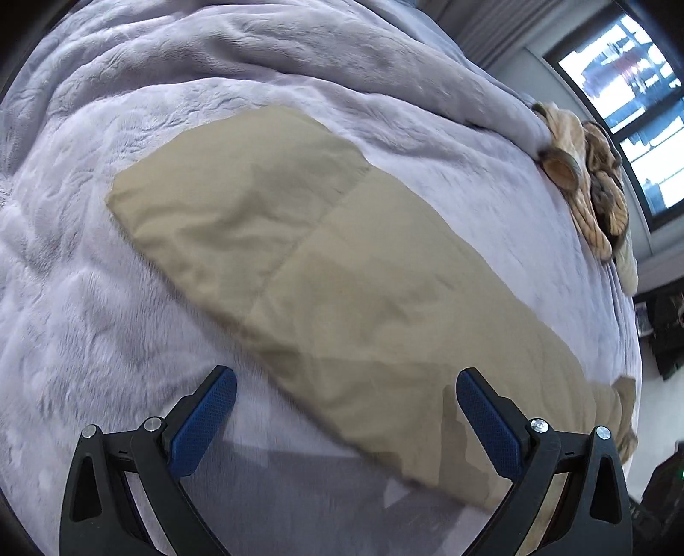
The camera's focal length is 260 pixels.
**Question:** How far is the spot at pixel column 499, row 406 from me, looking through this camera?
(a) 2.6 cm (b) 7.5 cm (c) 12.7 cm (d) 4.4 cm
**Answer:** (b)

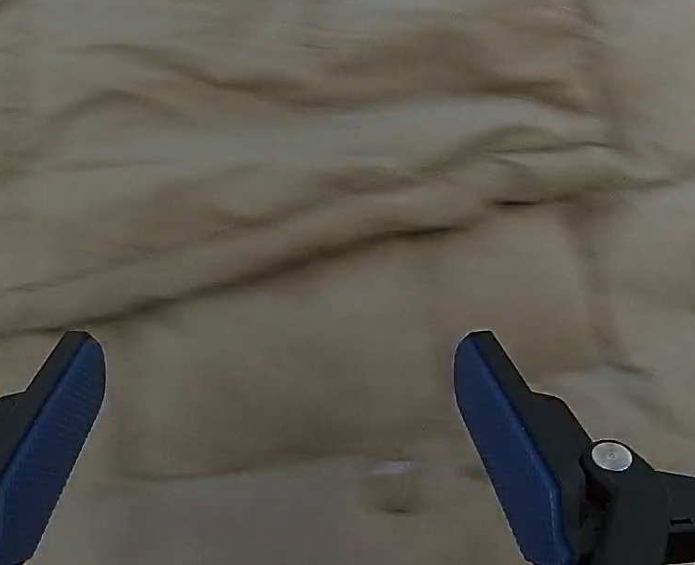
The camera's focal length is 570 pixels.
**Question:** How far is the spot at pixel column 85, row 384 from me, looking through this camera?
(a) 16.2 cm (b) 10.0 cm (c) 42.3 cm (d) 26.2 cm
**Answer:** (b)

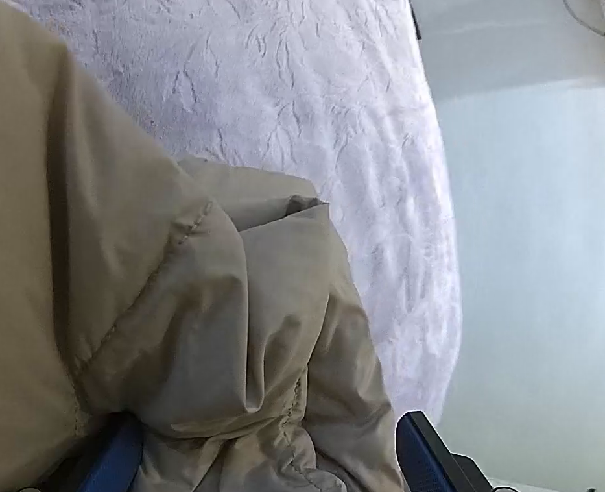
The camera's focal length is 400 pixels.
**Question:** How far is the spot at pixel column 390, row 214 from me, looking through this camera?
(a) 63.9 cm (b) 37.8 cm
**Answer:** (b)

